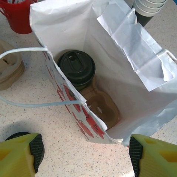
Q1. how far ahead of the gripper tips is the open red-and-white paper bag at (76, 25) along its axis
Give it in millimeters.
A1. Around 236 millimeters.

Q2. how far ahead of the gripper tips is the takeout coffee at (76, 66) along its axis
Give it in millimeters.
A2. Around 235 millimeters.

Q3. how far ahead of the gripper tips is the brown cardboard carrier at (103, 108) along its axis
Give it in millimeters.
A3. Around 277 millimeters.

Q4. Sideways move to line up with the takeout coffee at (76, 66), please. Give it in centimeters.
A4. Left: 2.0 centimeters.

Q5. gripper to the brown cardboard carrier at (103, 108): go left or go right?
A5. Right.

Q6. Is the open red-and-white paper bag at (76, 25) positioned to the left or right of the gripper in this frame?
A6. Left.

